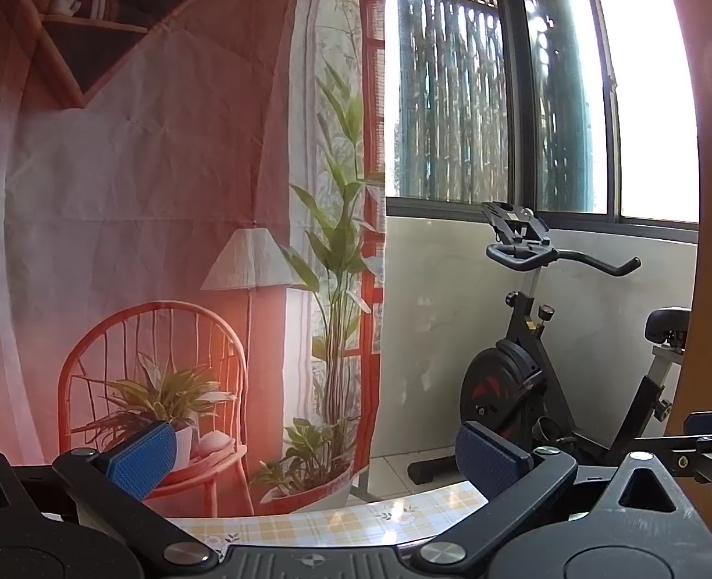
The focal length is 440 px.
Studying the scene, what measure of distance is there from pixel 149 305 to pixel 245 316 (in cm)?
21.6

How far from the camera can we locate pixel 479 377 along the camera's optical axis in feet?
5.164

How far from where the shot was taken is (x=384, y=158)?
119.2 cm

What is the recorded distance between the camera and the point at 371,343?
1.224 meters

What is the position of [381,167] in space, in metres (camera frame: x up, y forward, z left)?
(0.338, 1.182, -0.074)

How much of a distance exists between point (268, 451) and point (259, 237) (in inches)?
19.53

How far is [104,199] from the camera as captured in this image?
59.7 centimetres

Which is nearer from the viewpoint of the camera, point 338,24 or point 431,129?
point 338,24

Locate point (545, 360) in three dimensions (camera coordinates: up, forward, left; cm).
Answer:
(-21.2, 127.1, -60.1)

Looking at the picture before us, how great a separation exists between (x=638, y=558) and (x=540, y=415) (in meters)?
1.382

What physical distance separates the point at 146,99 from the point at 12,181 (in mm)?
267

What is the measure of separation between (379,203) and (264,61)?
1.671ft

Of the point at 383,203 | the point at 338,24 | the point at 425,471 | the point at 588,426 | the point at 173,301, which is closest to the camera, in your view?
the point at 173,301

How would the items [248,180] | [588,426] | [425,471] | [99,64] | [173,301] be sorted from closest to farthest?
1. [99,64]
2. [173,301]
3. [248,180]
4. [588,426]
5. [425,471]

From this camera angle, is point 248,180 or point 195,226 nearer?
point 195,226

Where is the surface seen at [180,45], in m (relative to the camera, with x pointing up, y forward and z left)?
(0.451, 0.655, 0.303)

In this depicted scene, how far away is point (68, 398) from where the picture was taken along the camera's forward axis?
571 mm

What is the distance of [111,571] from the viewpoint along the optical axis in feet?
0.152

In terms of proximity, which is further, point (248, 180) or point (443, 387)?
point (443, 387)

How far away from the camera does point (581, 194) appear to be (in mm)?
1603

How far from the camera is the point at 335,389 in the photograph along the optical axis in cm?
111.2

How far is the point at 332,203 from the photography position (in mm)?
1032

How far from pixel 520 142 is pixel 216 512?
1.887 meters
